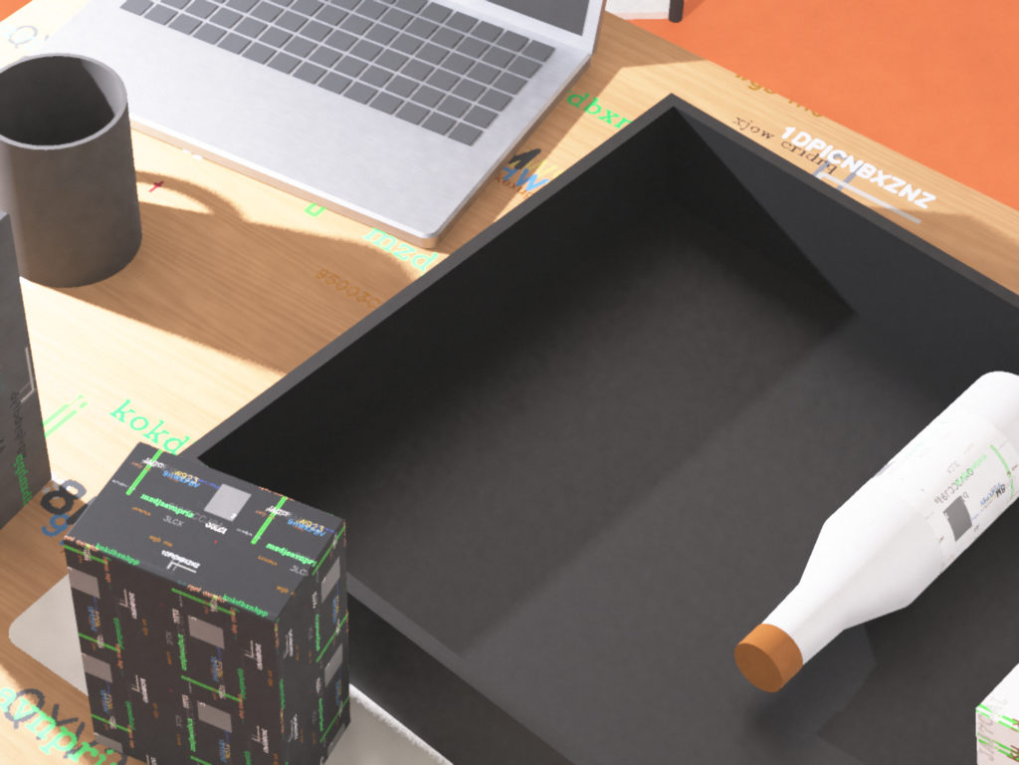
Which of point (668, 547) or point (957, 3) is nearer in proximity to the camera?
point (668, 547)

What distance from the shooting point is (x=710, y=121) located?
1417mm

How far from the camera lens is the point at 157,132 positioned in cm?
149.8

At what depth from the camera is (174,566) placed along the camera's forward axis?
107.0 centimetres

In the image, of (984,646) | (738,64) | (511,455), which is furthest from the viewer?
(738,64)

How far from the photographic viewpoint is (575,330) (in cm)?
139.6

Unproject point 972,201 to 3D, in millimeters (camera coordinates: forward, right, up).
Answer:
(1489, 286, 111)

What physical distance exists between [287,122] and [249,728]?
500mm

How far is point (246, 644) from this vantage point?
1072mm

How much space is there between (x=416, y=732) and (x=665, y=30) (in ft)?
6.08

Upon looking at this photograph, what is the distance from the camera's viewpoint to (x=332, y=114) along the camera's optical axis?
1.51 meters

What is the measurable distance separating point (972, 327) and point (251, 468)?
0.41 meters

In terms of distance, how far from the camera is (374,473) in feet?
4.32

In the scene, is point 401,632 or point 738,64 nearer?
point 401,632

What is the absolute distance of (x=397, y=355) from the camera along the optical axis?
1.33 metres

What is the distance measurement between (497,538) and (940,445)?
239 mm

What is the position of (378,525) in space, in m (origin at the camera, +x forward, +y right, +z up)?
(1.291, -0.070, -0.076)
